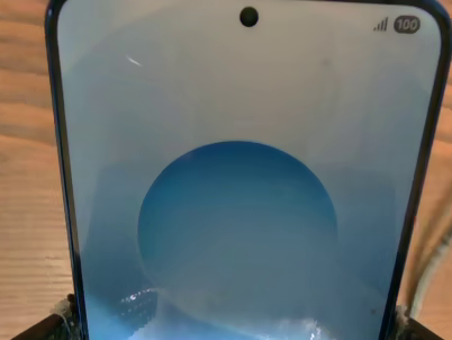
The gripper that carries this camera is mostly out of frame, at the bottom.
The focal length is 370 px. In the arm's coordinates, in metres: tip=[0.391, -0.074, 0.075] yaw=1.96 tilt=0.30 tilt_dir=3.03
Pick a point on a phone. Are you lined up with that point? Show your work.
Phone: pixel (247, 108)
Spot straight below the gripper: (233, 332)
Gap right in the picture ≈ 0.001 m
Gap up in the picture ≈ 0.056 m
Picture right, in the arm's axes = (cos(yaw), sin(yaw)) = (cos(1.96), sin(1.96)) = (-0.379, 0.925)
Picture up, in the arm's axes = (-sin(yaw), cos(yaw)) = (-0.925, -0.379)
Move = gap right × picture right + gap up × picture up = 0.001 × (-0.379, 0.925) + 0.056 × (-0.925, -0.379) = (-0.052, -0.020) m
Goal = tip + move = (0.391, -0.074) + (-0.052, -0.020) = (0.339, -0.094) m
Distance to move = √((-0.052)² + (-0.020)²) = 0.056 m
Lined up (within 0.02 m)? 0.056 ≥ 0.02, so no
